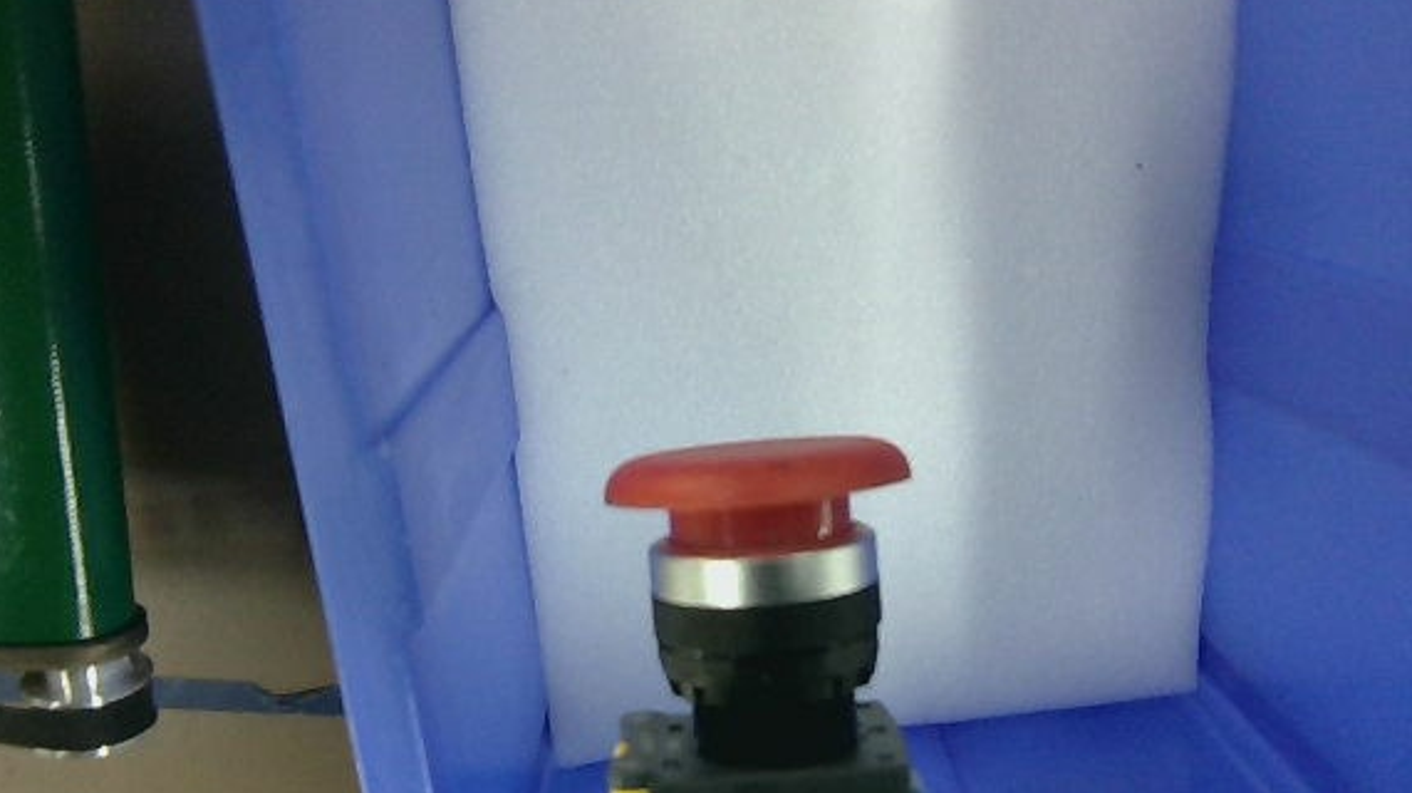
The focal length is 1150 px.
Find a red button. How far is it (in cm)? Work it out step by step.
Pixel: (756, 494)
Opposite edges: (755, 443), (764, 552)
Apparent span = √((764 - 755)² + (552 - 443)²) = 109 px
Physical span ≈ 1.4 cm
Distance = focal length × physical span / apparent span = 1150 × 1.4 / 109 = 14.8 cm
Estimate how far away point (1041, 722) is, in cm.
30.6
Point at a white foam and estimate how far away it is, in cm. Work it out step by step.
Pixel: (838, 157)
Opposite edges: (509, 323), (1202, 323)
Apparent span = 1202 - 509 = 693 px
Physical span ≈ 16.7 cm
Distance = focal length × physical span / apparent span = 1150 × 16.7 / 693 = 27.7 cm
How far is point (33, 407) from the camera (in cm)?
23.8
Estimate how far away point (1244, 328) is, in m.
0.265
